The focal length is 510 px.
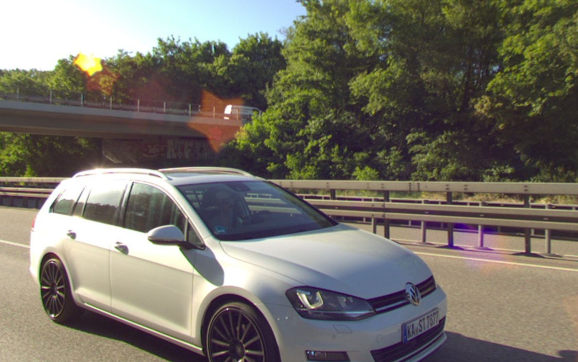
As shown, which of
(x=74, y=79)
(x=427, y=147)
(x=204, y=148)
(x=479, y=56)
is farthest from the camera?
(x=74, y=79)

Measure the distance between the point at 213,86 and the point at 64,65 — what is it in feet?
57.6

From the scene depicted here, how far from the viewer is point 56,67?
5719cm

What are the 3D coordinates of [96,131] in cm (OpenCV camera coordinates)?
(-1519, -383, 3999)

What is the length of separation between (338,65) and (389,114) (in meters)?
4.42

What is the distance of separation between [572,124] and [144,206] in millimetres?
23339

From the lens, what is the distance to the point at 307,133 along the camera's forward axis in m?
34.7

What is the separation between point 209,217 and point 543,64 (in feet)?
70.7

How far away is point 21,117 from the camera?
120 feet

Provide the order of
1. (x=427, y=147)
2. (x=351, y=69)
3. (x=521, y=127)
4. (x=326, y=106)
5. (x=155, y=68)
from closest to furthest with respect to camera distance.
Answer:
(x=521, y=127) < (x=427, y=147) < (x=351, y=69) < (x=326, y=106) < (x=155, y=68)

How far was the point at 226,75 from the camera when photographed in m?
63.2

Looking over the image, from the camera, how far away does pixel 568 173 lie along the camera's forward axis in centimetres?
2401

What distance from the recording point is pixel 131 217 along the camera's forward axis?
6496 millimetres

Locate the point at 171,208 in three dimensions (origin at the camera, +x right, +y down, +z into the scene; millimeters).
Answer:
(-1351, 307, 5882)

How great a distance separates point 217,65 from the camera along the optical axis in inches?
2595

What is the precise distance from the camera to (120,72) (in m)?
60.6

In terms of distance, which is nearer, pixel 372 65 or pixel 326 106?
pixel 372 65

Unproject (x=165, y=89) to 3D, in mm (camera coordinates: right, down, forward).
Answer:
(-14661, -10589, 60294)

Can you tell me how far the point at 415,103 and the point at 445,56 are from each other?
11.4 ft

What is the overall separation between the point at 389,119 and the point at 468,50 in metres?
9.28

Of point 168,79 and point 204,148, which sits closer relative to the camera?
point 204,148

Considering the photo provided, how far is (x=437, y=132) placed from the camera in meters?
30.7
